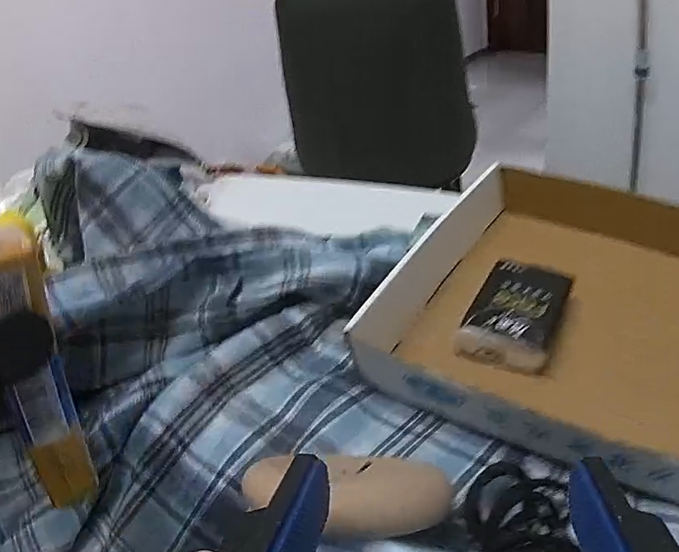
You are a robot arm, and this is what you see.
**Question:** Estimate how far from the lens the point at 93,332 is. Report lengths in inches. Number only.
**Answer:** 11.3

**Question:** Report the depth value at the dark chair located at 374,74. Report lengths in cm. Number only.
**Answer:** 96.6

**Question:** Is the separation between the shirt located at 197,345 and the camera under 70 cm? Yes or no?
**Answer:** yes

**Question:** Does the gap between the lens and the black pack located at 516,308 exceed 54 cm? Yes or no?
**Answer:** no

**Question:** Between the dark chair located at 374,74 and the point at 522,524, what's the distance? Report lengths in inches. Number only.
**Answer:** 37.1

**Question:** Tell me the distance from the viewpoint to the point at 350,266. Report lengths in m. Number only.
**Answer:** 0.304

